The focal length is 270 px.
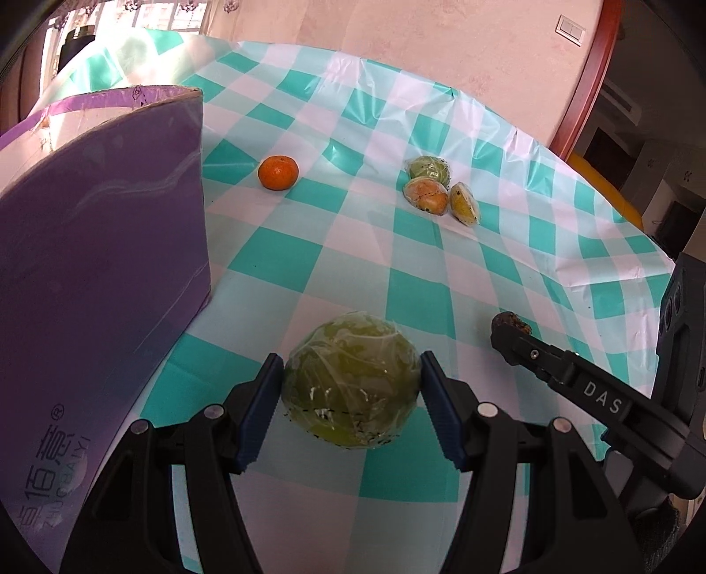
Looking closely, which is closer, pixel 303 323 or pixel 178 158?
pixel 178 158

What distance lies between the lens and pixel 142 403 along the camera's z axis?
0.096m

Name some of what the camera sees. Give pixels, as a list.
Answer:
- tall purple cardboard box (102, 265)
- film-wrapped round green fruit (351, 382)

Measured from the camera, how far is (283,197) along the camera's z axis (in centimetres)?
25.2

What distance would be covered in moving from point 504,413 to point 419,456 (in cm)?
7.3

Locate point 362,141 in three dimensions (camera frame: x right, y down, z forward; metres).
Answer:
(0.016, -0.218, 0.358)

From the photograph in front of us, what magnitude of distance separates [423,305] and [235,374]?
139 mm

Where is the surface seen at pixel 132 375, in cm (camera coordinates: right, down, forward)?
(-9.9, 3.9, 8.9)

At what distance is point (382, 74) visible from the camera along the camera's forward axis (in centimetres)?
32.5

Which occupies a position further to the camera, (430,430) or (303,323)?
(303,323)

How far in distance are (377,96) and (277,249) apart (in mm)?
322

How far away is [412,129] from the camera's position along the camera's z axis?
14.37 inches

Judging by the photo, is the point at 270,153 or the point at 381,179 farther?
the point at 381,179

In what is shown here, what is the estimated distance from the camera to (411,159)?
371mm

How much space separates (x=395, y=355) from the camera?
0.326 ft

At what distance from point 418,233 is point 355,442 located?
8.94 inches

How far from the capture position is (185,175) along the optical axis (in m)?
0.085

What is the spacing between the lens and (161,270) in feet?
0.307
